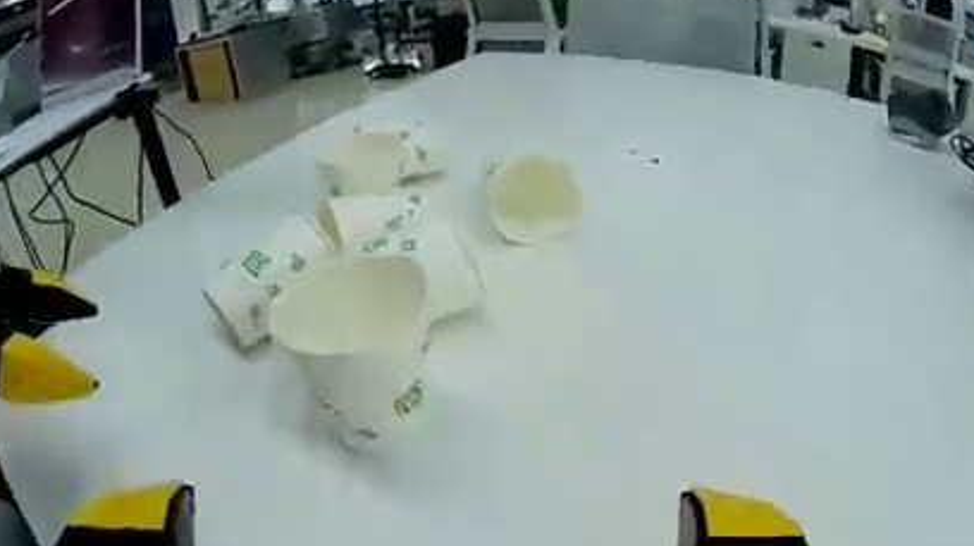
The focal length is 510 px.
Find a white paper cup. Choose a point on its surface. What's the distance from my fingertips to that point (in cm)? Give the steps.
Where the fingertips would meet: at (472, 458), depth: about 12.8 cm
White paper cup: at (533, 194), depth: about 38.5 cm
Ahead = object depth - fingertip depth = 38.5 - 12.8 = 25.7 cm
Right of the fingertips: about 6.9 cm
Down from the fingertips: about -10.1 cm
Distance = sqrt(ahead^2 + right^2 + down^2) = sqrt(25.7^2 + 6.9^2 + (-10.1)^2) = 28.5 cm
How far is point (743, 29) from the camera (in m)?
0.84
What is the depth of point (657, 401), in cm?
24.8
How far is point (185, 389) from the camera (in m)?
0.30
